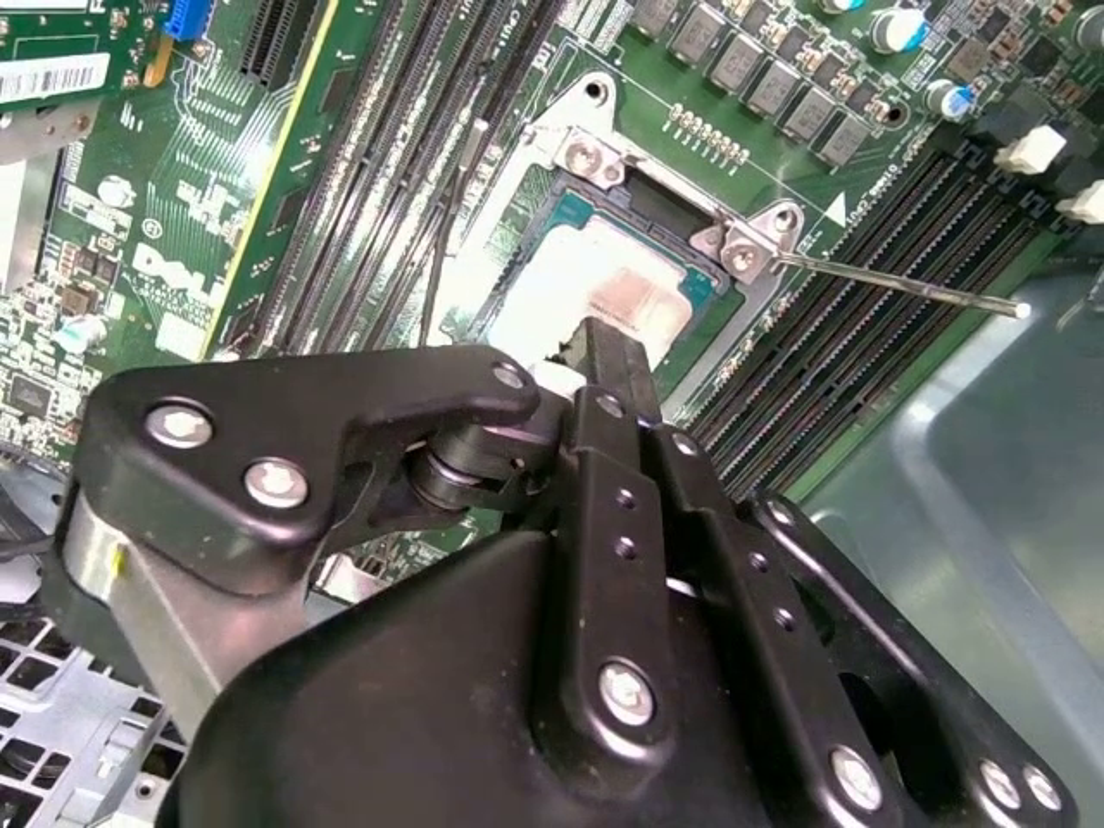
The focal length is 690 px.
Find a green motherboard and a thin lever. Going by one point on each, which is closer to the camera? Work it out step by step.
Green motherboard: at (328, 173), depth: about 16.6 cm
Thin lever: at (899, 283), depth: about 12.9 cm
Depths: 12.9 < 16.6
Closer to the camera: thin lever
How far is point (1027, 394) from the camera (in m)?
0.168
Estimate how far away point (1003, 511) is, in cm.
15.7
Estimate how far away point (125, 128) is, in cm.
16.8
